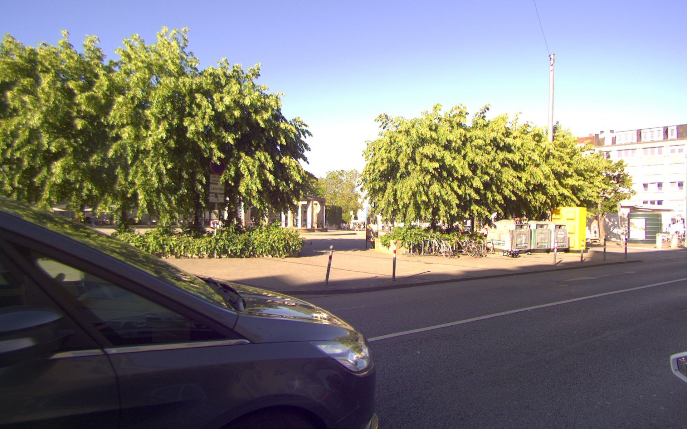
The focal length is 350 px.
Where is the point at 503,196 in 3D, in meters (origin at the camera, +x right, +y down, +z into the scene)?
(9.08, -1.13, 20.25)

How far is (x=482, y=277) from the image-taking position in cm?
1039

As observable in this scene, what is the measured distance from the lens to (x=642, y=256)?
17212 millimetres

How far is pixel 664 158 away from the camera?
6371 cm

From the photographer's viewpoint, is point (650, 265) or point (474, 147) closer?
point (650, 265)

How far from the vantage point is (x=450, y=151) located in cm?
1661

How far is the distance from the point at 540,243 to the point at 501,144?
206 inches

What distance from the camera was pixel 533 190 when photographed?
19.0 meters

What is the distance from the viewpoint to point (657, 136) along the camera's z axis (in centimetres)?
6490

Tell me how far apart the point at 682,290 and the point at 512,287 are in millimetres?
3696

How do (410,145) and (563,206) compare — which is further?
(563,206)

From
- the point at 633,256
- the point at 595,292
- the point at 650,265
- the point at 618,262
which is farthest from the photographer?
the point at 633,256

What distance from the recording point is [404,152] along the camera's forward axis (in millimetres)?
16011

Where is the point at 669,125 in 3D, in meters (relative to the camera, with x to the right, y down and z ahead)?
(58.89, -16.01, 64.16)

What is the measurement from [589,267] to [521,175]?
241 inches

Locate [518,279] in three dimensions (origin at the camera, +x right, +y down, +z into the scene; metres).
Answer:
(4.94, 1.72, 10.12)

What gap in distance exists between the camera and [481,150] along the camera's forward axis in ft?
54.5

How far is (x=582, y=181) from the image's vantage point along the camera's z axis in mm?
20684

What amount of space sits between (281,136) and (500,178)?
36.1 ft

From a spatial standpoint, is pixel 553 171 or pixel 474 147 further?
pixel 553 171

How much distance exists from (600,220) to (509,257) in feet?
96.7

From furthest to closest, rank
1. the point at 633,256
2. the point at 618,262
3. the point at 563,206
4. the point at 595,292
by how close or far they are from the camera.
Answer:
the point at 563,206, the point at 633,256, the point at 618,262, the point at 595,292

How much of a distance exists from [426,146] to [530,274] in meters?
6.73
